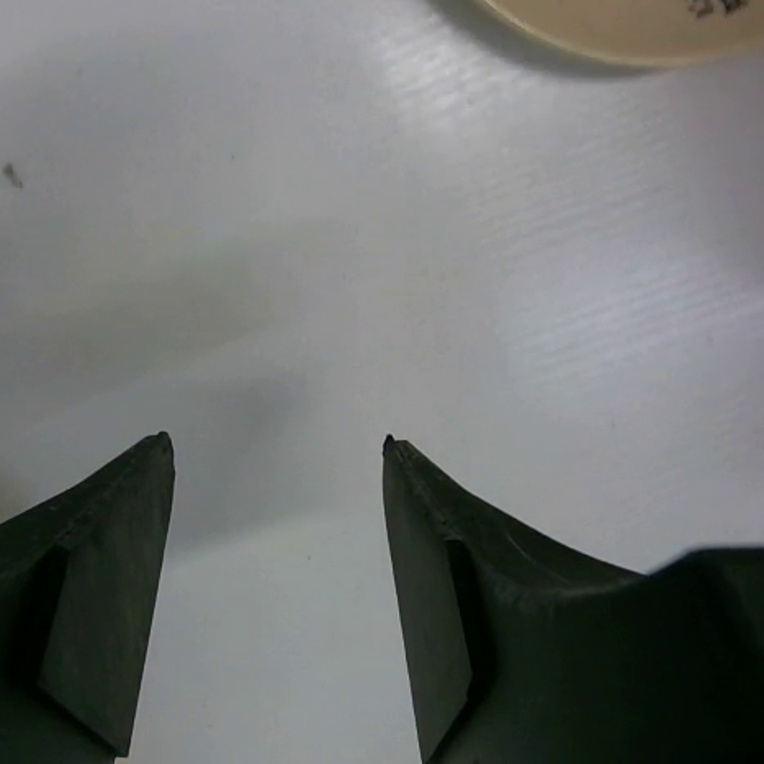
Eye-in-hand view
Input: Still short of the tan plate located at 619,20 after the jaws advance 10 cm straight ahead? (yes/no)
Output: no
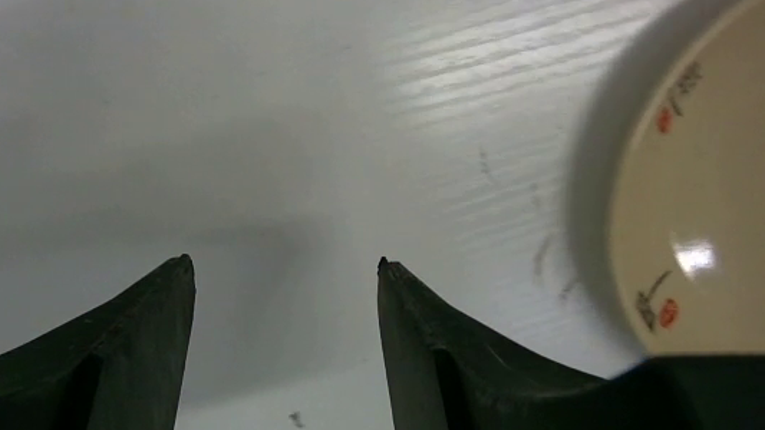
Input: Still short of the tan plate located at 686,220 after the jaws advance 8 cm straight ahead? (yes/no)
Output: no
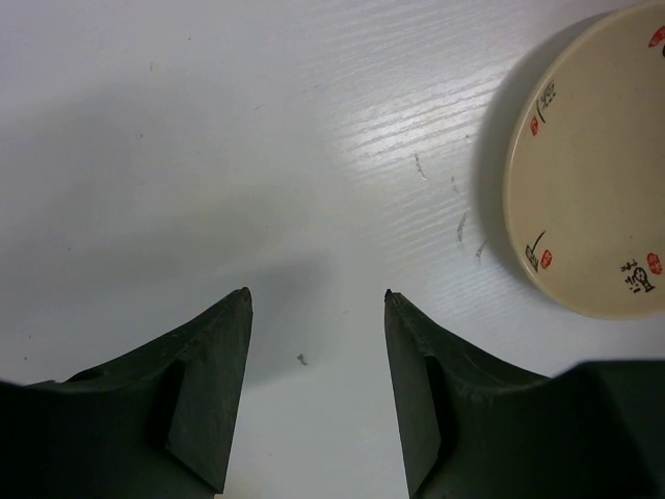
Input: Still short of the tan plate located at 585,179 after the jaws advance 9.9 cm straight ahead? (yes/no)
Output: no
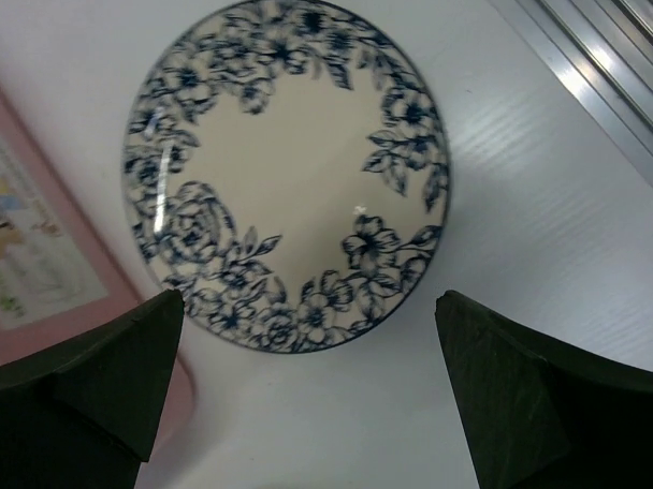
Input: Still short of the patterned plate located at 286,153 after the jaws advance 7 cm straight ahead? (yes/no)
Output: yes
